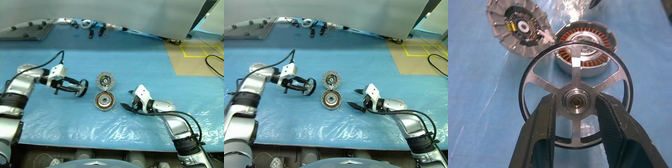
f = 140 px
Input: Give me the range from the camera to point (579,46). In cm, please. Round it. Format: JSON
Output: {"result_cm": 9}
Input: Range to point (630,32) (cm)? Round it. Format: JSON
Output: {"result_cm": 25}
Input: checking depth order, point (616,160) or the hub near (576,101) nearer the camera? Format: JSON
Output: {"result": "point (616,160)"}
Input: Point (656,89) is how far from the camera (cm)? Round it. Format: JSON
Output: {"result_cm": 20}
